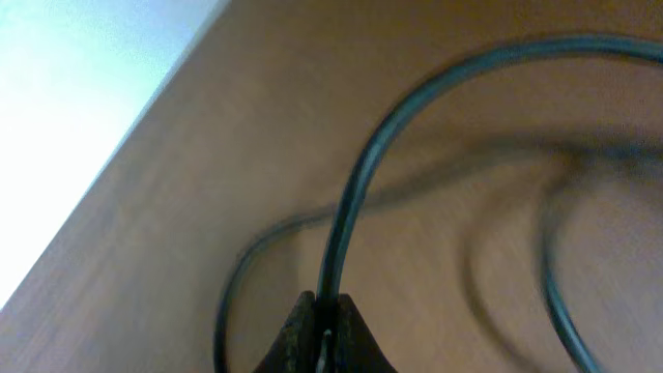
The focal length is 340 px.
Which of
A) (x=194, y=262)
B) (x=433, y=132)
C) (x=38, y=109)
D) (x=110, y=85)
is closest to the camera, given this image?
(x=433, y=132)

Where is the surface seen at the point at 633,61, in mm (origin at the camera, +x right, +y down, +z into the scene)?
(145, -59, 158)

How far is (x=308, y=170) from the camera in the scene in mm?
226

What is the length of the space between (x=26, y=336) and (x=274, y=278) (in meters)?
0.28

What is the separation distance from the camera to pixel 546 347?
0.13 m

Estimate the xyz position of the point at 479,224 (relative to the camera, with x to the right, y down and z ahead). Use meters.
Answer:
(0.073, 0.019, 0.163)

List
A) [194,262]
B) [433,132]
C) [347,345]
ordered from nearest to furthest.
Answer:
[347,345], [433,132], [194,262]

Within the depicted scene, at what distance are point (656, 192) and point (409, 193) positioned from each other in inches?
4.01

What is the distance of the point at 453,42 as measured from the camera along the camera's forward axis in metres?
0.21

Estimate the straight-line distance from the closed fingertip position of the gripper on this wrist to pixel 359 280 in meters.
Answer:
0.09

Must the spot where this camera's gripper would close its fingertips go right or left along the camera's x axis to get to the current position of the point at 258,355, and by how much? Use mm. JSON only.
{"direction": "left", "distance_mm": 40}

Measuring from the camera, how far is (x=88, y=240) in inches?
12.66

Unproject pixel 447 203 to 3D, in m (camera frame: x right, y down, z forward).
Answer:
(0.061, 0.009, 0.174)

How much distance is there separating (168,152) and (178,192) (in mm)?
53

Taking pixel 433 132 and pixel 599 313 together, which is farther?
pixel 433 132

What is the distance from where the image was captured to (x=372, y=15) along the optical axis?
256mm

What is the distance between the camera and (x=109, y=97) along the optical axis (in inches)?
13.21

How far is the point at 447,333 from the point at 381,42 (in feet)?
0.63

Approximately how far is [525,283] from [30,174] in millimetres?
412

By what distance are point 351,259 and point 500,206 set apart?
0.08m

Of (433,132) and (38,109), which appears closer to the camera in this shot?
(433,132)

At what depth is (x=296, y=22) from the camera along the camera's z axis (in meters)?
0.30

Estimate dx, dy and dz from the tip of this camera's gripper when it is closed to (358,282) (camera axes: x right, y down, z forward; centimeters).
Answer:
(1.6, 1.7, 8.5)

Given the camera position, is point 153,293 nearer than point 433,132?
No

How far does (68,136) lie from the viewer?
32.6 centimetres

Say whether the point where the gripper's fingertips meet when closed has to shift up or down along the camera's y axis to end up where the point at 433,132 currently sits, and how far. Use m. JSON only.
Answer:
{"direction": "up", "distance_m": 0.066}

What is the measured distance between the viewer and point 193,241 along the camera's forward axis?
0.25 metres
